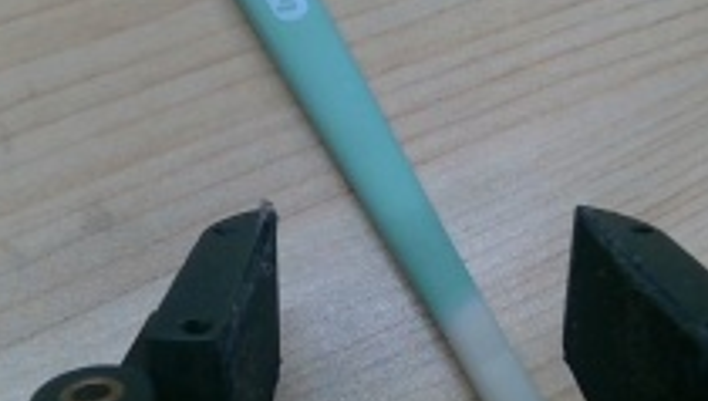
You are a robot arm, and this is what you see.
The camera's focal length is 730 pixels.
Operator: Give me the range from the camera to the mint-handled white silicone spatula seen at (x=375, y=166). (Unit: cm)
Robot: Looks like 13.5 centimetres.
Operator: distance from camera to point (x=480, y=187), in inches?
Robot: It's about 5.6 inches away.
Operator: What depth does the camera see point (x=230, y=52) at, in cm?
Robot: 15.1 centimetres.
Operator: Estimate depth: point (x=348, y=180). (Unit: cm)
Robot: 13.7 centimetres or so.
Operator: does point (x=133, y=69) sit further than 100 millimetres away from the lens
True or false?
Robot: true
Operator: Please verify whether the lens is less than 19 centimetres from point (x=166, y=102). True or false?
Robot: true
